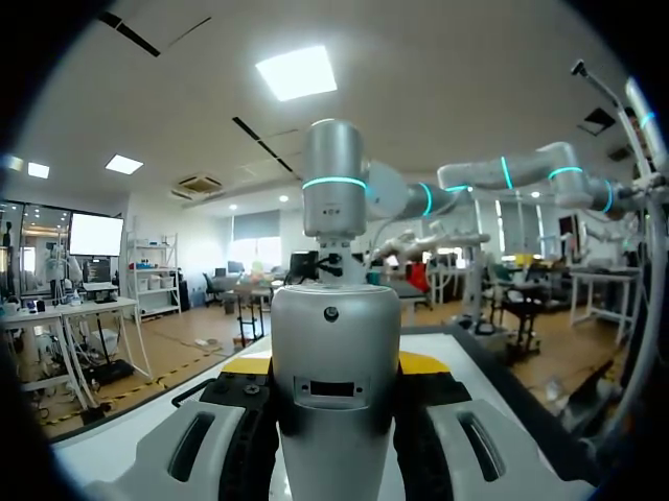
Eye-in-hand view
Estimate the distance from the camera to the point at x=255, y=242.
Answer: 5.17 m
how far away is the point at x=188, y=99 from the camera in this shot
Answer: 1.35 m
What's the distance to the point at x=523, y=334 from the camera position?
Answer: 1.54 m
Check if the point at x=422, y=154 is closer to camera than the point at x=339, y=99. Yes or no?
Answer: No
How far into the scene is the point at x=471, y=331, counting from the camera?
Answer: 1.76 m
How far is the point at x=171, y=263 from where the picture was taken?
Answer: 3.98 m
